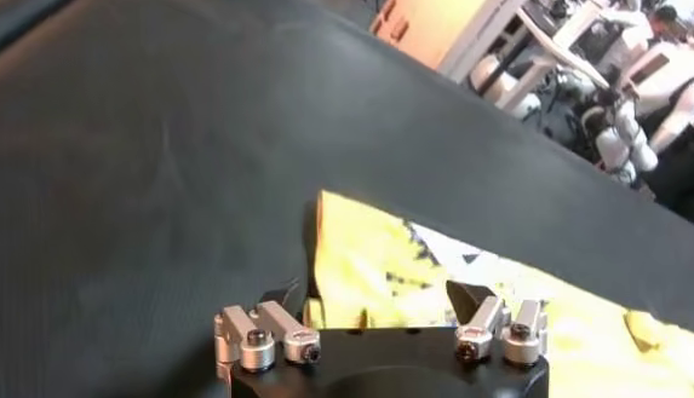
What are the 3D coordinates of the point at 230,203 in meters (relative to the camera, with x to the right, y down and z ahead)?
(-0.076, 0.003, 0.264)

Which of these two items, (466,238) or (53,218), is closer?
(53,218)

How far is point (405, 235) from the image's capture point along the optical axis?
1.067 ft

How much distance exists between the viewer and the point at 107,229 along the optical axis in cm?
21.3

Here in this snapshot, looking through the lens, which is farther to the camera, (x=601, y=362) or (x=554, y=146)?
(x=554, y=146)

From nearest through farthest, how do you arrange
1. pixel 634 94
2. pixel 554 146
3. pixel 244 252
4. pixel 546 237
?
pixel 244 252
pixel 546 237
pixel 554 146
pixel 634 94

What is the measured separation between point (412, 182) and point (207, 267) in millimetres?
221

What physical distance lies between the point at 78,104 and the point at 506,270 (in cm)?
36.1

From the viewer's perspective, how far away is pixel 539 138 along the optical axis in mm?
656

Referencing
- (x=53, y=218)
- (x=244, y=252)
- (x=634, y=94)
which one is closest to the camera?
(x=53, y=218)

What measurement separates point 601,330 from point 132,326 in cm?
39.3

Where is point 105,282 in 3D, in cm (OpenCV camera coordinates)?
(-11.7, 4.1, 19.7)

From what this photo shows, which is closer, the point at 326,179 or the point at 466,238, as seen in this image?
the point at 326,179

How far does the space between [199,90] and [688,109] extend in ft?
7.236

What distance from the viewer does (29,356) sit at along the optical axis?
0.543 ft

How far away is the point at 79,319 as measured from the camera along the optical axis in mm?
182

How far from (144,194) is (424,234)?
21.6 centimetres

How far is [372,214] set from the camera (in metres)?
0.320

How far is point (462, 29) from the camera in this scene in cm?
117.6

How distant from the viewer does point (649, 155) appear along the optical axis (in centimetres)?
179.3

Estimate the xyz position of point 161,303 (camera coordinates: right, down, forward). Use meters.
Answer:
(-0.094, 0.053, 0.204)

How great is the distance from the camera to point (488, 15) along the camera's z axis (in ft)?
3.729

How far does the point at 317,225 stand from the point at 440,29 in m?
1.199
